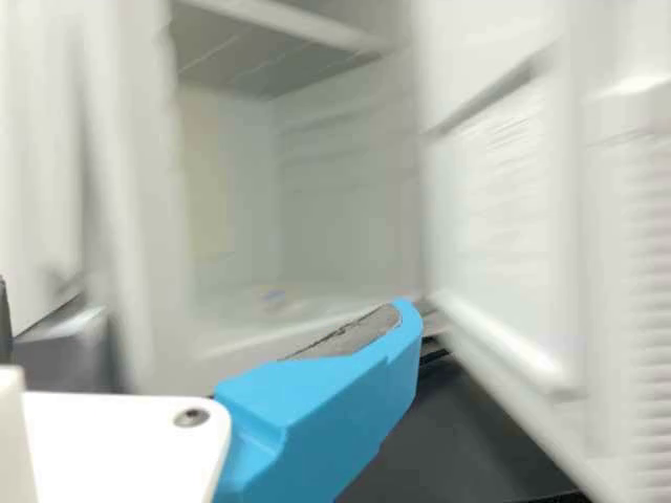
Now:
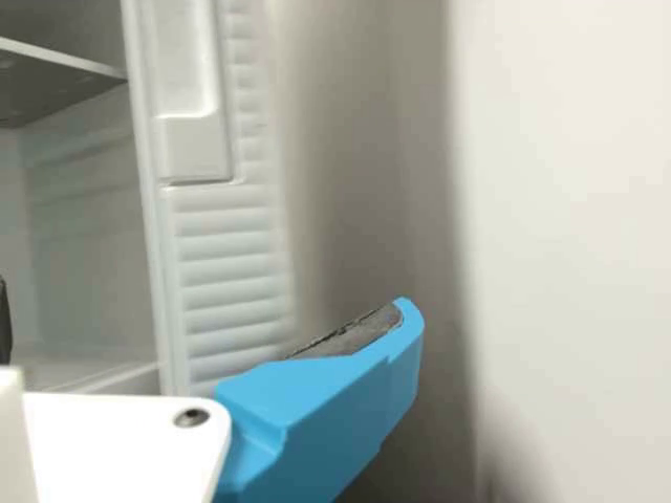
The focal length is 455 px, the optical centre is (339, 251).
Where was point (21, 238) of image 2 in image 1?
[270, 192]
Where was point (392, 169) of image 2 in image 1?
out of view
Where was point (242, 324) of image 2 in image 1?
out of view
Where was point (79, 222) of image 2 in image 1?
[326, 179]
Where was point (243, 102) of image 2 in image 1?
out of view
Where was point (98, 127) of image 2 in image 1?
[354, 95]
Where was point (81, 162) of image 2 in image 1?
[333, 127]
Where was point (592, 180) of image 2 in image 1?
out of view
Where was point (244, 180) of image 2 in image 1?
out of view
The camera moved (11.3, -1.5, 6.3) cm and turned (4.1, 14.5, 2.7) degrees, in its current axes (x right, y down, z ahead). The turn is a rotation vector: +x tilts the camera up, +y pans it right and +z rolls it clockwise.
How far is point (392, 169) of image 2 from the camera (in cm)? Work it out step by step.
Same point in image 1: out of view, so can't triangulate
Depth ≈ 23.5 cm
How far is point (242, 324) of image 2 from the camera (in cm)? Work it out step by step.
Same point in image 1: out of view, so can't triangulate
Depth ≈ 14.8 cm
